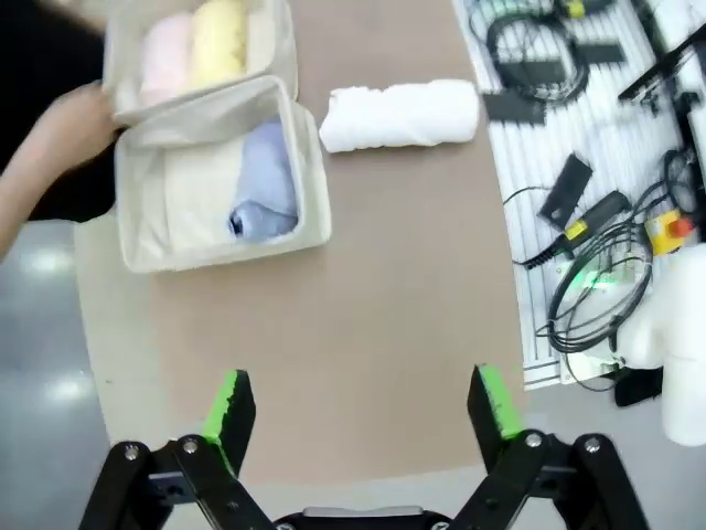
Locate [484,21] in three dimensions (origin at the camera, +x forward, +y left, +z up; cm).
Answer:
(69.3, -27.8, 52.0)

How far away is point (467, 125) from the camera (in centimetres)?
50.9

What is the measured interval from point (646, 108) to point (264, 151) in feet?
2.63

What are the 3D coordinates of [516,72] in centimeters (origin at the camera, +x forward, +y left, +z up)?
(67.8, -32.6, 39.1)

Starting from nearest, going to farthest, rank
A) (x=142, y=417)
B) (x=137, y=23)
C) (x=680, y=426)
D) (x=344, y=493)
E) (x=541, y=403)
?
(x=680, y=426), (x=137, y=23), (x=541, y=403), (x=344, y=493), (x=142, y=417)

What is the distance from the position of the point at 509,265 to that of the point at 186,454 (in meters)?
0.55

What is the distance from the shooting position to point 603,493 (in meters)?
0.07

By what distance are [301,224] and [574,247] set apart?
0.52m

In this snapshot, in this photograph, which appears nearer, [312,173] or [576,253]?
[312,173]

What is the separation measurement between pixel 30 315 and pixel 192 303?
186.1 centimetres

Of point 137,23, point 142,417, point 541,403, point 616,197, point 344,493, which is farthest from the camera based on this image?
point 142,417

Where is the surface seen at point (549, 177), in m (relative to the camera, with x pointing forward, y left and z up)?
(0.694, -0.382, 0.179)

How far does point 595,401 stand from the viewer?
4.004ft

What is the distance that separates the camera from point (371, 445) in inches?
23.21

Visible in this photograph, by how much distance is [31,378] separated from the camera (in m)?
1.70

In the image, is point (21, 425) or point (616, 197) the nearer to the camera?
point (616, 197)

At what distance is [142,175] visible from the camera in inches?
22.34

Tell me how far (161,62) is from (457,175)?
50.2 cm

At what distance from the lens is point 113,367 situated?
5.284 feet

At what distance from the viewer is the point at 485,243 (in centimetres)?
57.1

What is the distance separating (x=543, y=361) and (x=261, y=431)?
0.53m

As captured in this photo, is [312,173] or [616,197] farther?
[616,197]

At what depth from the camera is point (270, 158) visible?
50.6 centimetres
